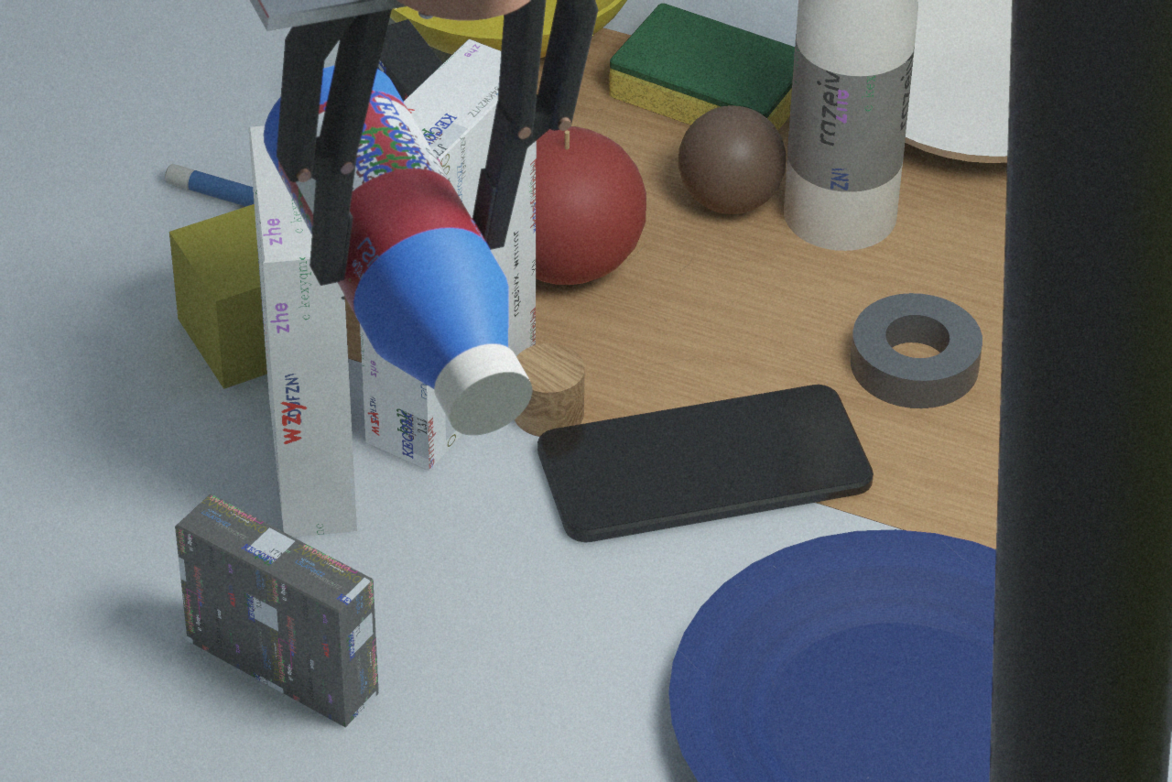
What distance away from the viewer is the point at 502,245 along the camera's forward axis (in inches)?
44.22

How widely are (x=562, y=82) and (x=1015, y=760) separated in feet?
0.884

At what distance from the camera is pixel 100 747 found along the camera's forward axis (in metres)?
1.435

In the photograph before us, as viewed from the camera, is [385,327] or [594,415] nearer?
[385,327]

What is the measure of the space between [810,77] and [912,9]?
6.2cm

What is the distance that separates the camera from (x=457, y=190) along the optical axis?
4.835 feet

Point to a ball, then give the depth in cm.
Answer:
[732,159], 166.5 cm

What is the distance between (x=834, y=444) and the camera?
1.568m

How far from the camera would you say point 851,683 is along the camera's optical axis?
146.3cm

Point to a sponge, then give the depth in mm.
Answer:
[701,68], 1753 mm

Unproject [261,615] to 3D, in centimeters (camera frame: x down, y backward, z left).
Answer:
(10.0, -143.1, 14.4)

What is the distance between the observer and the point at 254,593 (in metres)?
1.423

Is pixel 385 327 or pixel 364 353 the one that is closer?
pixel 385 327

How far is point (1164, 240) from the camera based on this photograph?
85.5 cm

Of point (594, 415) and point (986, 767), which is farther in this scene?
point (594, 415)

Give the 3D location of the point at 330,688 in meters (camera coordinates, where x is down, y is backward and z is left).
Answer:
(0.132, -1.432, 0.113)

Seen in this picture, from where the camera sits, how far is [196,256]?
158.7 centimetres

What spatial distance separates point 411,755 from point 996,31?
0.604m

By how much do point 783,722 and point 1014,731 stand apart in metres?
0.460
